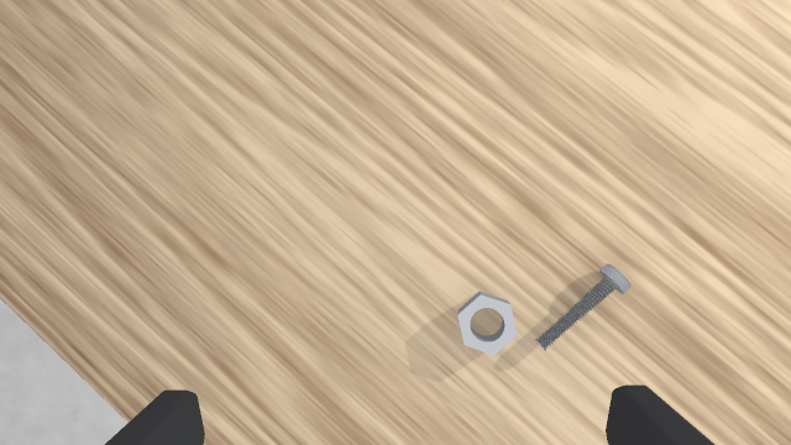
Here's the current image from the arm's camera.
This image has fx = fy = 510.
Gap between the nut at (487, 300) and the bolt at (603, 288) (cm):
1.2
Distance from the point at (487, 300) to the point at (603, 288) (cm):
6.8
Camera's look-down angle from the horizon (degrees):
83
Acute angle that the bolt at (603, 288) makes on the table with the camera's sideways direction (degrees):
43
